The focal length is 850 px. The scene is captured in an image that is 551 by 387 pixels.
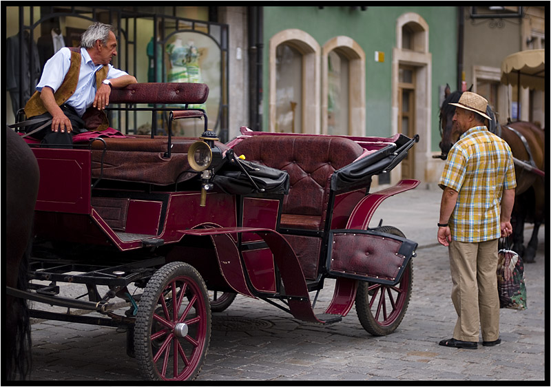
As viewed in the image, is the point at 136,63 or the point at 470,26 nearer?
the point at 136,63

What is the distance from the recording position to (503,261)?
242 inches

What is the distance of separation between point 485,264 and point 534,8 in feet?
68.4

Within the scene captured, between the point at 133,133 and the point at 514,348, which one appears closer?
the point at 514,348

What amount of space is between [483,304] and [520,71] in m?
6.31

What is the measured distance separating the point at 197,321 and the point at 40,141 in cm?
143

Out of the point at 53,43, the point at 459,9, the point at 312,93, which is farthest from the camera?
the point at 459,9

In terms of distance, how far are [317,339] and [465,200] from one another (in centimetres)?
145

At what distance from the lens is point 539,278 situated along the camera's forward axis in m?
8.92

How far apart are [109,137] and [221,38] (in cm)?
1027

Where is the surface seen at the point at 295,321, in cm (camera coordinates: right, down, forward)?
(16, 102, 673)

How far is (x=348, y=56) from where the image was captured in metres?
18.5

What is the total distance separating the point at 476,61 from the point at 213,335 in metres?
17.6

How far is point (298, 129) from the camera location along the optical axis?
17.6 metres

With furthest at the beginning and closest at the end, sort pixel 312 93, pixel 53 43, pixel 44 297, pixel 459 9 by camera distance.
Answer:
pixel 459 9 → pixel 312 93 → pixel 53 43 → pixel 44 297

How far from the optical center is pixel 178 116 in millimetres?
4887

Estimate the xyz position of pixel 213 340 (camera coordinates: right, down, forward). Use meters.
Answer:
(-0.43, 1.04, 6.00)

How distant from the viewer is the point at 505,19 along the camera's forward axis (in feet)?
75.2

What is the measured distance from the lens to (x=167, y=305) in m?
4.90

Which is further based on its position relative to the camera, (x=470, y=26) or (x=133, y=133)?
(x=470, y=26)

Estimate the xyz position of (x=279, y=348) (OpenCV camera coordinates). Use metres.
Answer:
(0.03, 1.06, 5.82)

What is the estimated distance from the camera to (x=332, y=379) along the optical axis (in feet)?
16.5

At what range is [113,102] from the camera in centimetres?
554
